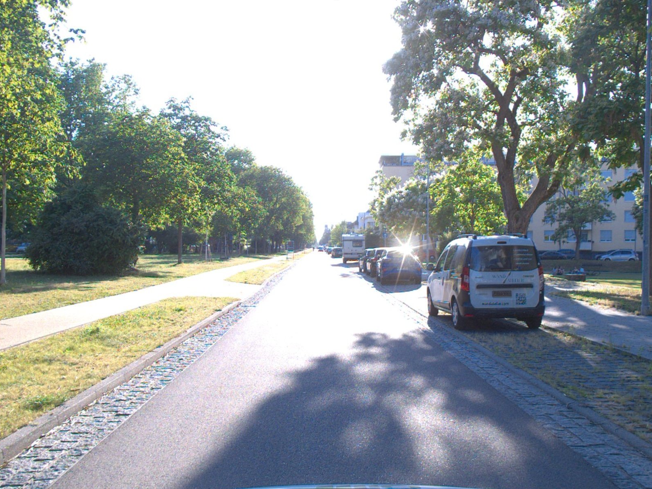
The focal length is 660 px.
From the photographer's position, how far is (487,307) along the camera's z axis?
40.8 ft

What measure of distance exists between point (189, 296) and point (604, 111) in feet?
40.7

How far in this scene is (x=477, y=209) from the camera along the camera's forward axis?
40.0 m

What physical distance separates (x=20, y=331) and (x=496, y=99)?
24595 mm

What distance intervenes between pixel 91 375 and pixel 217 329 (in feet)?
17.9

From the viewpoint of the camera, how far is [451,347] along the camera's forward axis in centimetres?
1061

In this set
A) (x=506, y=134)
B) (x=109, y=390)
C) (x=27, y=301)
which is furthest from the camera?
(x=506, y=134)

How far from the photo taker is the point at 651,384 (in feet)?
24.1

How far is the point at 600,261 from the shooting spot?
71.5 meters

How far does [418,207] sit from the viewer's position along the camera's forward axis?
156 feet

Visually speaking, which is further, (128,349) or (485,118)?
(485,118)

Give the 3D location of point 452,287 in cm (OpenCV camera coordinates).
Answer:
(259, 85, 1345)

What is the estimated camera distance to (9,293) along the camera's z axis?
53.8 feet

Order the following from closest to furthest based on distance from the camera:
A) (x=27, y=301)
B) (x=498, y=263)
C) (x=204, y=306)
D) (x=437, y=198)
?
1. (x=498, y=263)
2. (x=27, y=301)
3. (x=204, y=306)
4. (x=437, y=198)

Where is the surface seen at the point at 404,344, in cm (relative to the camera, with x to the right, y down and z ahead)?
(128, 155, 1074)

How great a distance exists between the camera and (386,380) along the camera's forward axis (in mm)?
7662

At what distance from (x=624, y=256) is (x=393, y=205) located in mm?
41421

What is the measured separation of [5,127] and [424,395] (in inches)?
596

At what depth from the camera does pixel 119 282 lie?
23688 mm

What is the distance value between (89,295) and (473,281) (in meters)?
11.1

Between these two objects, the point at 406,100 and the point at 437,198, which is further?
the point at 437,198

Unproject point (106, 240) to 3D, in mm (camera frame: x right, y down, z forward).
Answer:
(-8480, -160, 25557)
